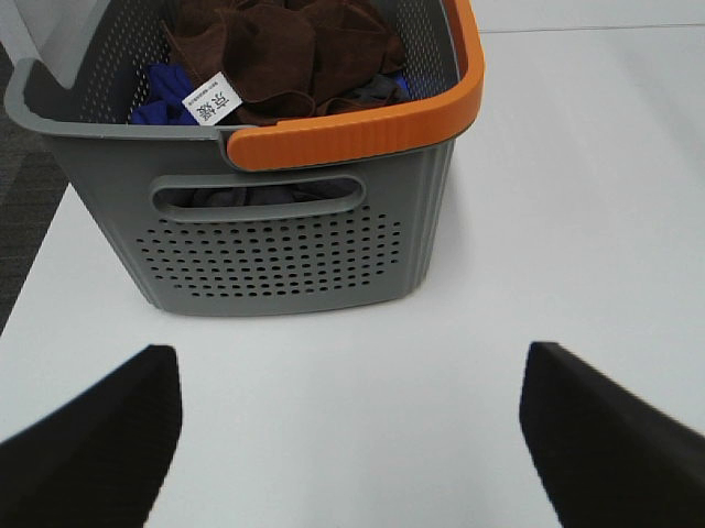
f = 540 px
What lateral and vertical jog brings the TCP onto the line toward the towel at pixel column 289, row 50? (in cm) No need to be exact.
left by 5 and up by 6
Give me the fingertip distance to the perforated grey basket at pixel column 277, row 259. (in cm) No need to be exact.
24
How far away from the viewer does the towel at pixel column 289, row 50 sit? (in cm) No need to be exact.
46
